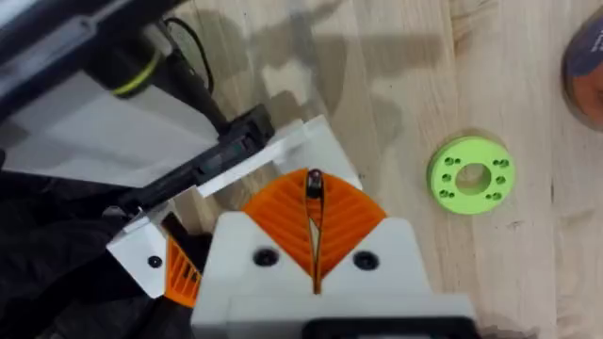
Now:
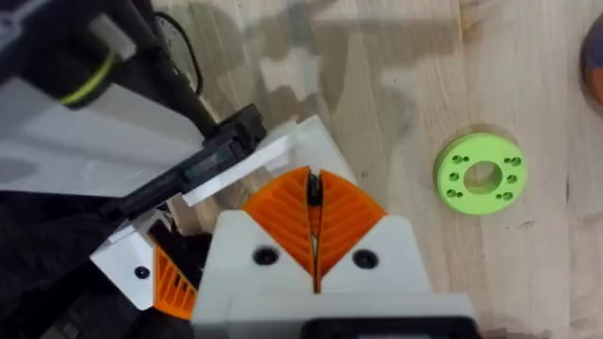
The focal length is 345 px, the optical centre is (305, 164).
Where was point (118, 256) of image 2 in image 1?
[133, 246]
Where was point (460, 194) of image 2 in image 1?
[452, 194]
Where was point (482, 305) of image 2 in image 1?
[475, 304]
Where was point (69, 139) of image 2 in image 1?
[108, 128]
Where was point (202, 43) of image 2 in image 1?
[208, 49]
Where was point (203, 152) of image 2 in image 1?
[218, 146]
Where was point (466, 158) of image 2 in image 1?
[458, 160]
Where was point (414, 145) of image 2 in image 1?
[408, 148]
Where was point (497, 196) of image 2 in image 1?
[487, 196]
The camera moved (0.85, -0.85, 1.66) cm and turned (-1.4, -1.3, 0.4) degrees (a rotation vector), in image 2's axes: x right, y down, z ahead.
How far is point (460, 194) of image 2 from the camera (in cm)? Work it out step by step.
In image 1: (452, 194)
Lens distortion: small
Without the rotation = (452, 194) rotated by (1.4, 1.3, -0.4) degrees = (461, 185)
Parallax in y = 185 - 194 = -9 px, too small to triangulate
Estimated depth ≈ 36.7 cm
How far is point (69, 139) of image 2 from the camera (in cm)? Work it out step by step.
In image 1: (108, 128)
Lens distortion: small
Without the rotation = (108, 128) rotated by (1.4, 1.3, -0.4) degrees = (117, 121)
Parallax in x = 117 - 69 = 48 px
Pixels from centre = 117 - 305 = -188 px
Depth = (focal length × move right - pixels from centre × move ahead) / parallax = (345 × 0.85 - (-188) × 1.66) / 48 = (293.25 - (-312.08)) / 48 = 605.33 / 48 = 12.6 cm
